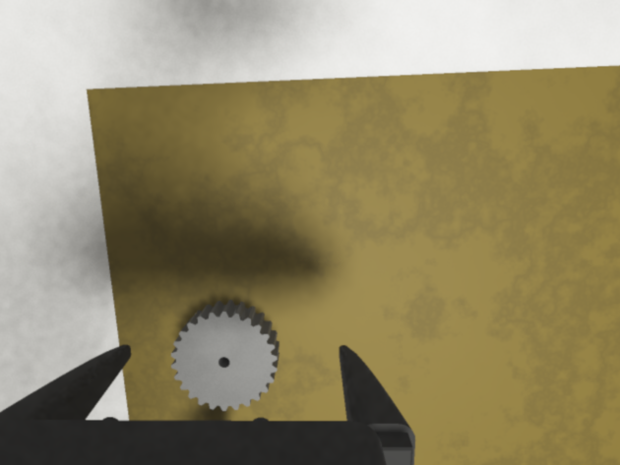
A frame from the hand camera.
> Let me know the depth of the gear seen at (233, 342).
20.0cm
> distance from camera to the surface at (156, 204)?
20.6cm
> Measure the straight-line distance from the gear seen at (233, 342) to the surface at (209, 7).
16.0cm
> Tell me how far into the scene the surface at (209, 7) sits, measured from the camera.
19.1cm
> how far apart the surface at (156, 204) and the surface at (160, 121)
4.1cm
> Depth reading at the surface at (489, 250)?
21.1cm
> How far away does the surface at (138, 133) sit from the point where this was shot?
20.0cm
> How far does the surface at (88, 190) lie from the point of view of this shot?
20.5cm
